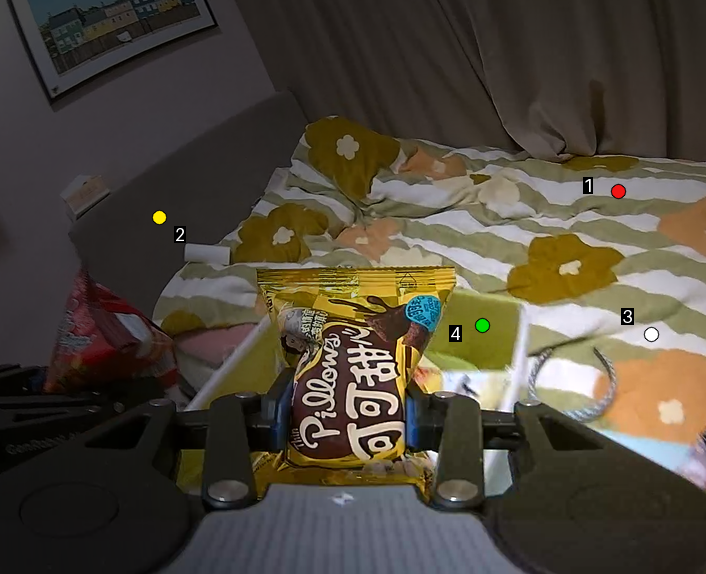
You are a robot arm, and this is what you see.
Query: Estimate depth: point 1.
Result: 79.6 centimeters, roughly.
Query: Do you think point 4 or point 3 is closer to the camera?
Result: Going with point 4.
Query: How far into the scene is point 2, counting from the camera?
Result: The depth is 112.4 centimeters.
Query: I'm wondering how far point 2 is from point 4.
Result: 110.4 centimeters
